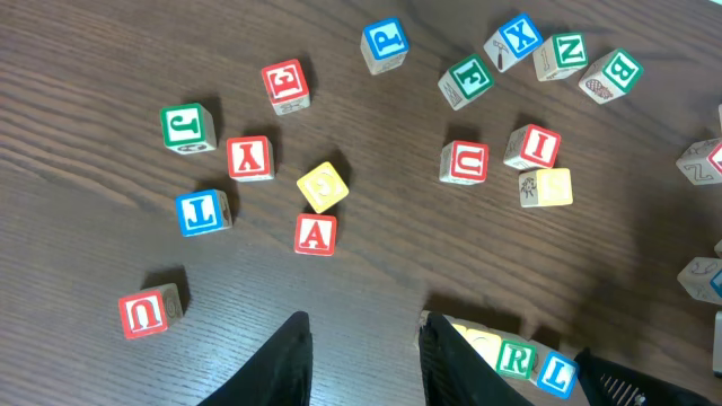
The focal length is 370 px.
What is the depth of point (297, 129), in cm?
31.3
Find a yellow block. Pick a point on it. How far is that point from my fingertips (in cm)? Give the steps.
Where the fingertips would meet: at (359, 332), depth ≈ 9.5 cm
Yellow block: at (322, 185), depth ≈ 28.2 cm
Ahead = object depth - fingertip depth = 28.2 - 9.5 = 18.7 cm
Right of the fingertips ≈ -3.1 cm
Down from the fingertips ≈ -4.7 cm
Distance = sqrt(ahead^2 + right^2 + down^2) = sqrt(18.7^2 + (-3.1)^2 + (-4.7)^2) = 19.5 cm
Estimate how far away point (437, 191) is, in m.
0.322
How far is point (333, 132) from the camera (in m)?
0.316
